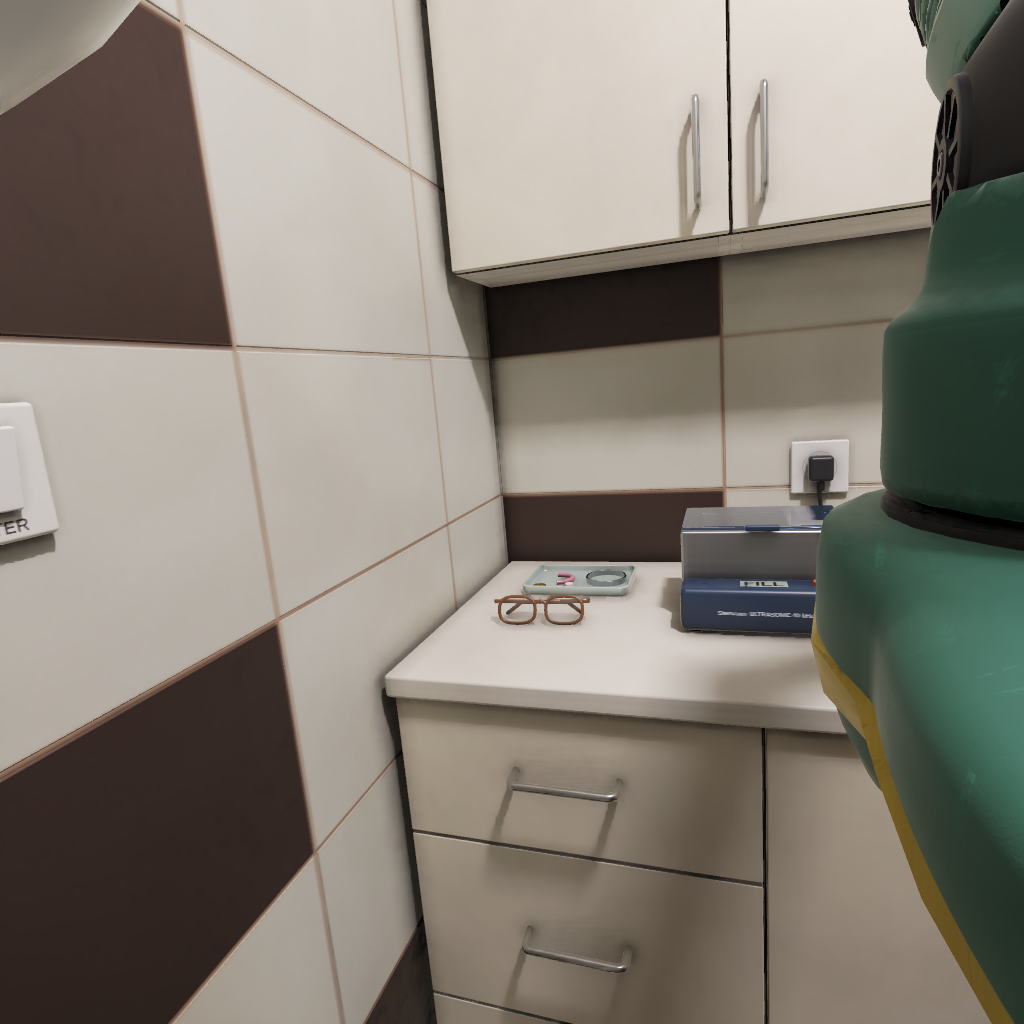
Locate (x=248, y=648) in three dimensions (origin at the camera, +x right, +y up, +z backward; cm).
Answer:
(-23.3, -12.1, -56.7)

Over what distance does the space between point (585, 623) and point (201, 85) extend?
71.0 centimetres

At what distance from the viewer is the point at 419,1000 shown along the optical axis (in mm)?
861

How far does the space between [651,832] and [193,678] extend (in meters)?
0.506

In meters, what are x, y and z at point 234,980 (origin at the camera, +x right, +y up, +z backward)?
(-0.235, -0.398, -0.544)

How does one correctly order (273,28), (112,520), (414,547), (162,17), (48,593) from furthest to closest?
(414,547) → (273,28) → (162,17) → (112,520) → (48,593)

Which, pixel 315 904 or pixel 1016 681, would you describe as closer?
pixel 1016 681

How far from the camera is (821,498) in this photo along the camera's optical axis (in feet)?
3.331

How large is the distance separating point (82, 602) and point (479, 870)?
587mm

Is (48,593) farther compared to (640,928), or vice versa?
(640,928)

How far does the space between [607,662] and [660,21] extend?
2.645 ft

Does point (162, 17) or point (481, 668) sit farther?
point (481, 668)

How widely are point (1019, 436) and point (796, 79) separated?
2.744ft

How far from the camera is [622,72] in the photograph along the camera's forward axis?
84.0 cm

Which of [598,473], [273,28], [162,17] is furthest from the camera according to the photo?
[598,473]

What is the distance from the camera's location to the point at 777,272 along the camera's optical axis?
3.252 ft

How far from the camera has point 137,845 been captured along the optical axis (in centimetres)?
45.7

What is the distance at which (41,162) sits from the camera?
401 millimetres

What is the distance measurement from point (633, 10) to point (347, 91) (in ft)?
1.279

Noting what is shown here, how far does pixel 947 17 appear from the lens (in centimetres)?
22.2

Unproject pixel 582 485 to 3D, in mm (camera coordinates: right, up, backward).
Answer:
(127, 48, -1156)

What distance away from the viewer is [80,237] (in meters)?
0.425

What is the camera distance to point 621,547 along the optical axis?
45.58 inches
